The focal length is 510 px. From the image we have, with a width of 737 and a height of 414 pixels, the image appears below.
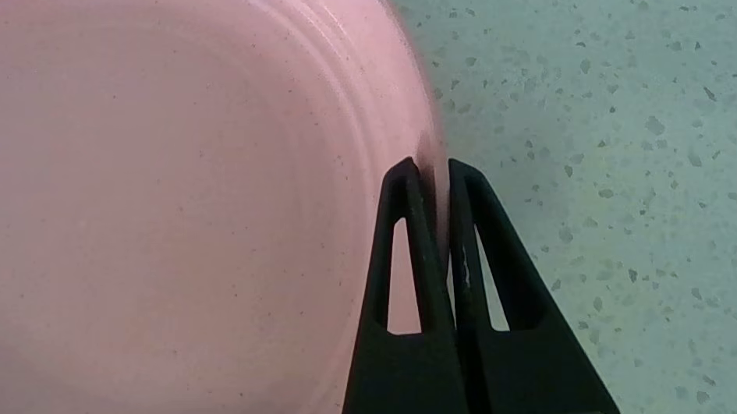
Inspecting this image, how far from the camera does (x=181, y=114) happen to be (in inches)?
6.12

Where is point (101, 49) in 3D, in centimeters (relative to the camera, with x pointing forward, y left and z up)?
(16.0, 8.1, 4.8)

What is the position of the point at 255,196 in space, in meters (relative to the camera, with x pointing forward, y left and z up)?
(0.151, 0.033, 0.003)

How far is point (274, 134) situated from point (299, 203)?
0.88 inches

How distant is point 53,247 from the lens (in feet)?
0.506

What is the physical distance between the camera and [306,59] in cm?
15.3

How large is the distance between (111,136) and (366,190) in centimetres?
7.8

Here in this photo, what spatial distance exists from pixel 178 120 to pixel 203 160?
0.014 metres

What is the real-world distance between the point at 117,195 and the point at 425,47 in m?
0.101

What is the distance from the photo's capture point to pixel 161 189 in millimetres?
153

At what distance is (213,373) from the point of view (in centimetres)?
14.7

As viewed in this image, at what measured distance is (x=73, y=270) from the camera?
153 mm

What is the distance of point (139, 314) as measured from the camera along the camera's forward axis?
150 mm

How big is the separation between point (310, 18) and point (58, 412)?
133mm

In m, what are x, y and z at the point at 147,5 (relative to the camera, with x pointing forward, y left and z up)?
(0.160, 0.068, 0.062)

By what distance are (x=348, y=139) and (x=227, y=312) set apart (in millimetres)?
60

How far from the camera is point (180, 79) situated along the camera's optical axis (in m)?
0.157

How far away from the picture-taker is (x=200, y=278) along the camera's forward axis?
0.491 feet
